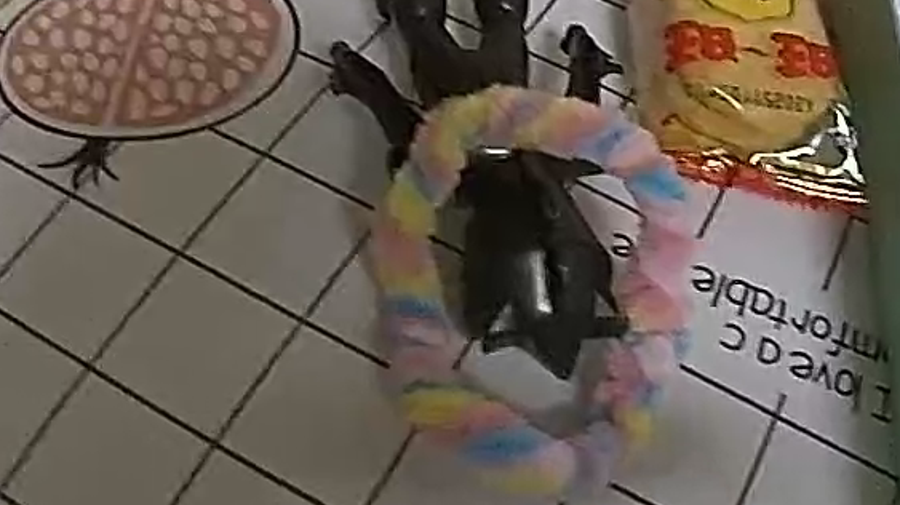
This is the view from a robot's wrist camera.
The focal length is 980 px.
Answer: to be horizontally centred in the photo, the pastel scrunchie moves left.
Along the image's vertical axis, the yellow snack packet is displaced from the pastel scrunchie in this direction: up.
